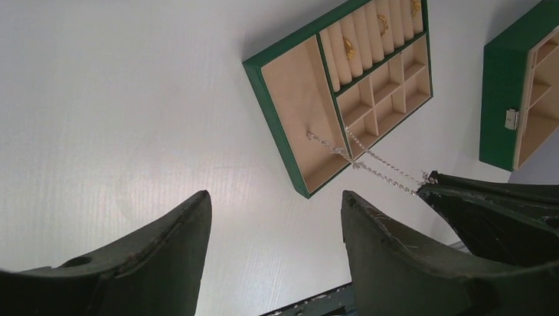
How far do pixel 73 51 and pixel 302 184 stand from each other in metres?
0.23

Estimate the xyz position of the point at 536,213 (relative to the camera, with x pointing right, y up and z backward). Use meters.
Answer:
(0.148, -0.032, -0.188)

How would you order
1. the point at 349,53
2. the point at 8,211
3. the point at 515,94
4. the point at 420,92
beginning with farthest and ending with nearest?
the point at 515,94 → the point at 420,92 → the point at 349,53 → the point at 8,211

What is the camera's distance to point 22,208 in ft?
0.73

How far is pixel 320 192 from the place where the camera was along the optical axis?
15.49 inches

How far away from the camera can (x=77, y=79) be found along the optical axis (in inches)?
8.48

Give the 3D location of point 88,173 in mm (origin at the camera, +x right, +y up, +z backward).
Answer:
(-140, -11, -240)

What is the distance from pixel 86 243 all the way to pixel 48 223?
33mm

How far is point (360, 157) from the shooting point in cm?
37.7

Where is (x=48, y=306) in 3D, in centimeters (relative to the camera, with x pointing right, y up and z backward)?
(-3.4, -2.2, -4.8)

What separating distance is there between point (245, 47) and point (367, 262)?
0.721 feet

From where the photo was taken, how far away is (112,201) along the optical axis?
25.7 centimetres

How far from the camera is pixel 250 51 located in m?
0.28

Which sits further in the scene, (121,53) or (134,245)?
(121,53)

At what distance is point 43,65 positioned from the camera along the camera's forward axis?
202 mm

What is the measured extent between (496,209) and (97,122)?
27.0cm

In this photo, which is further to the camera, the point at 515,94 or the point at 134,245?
the point at 515,94

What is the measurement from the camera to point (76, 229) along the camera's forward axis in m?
0.25

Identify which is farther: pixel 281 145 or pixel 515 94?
pixel 515 94

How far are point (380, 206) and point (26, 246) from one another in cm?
41.2

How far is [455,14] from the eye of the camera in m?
0.42

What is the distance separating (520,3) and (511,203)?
18.40 inches

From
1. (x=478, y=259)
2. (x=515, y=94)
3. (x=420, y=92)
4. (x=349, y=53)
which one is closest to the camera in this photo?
(x=478, y=259)
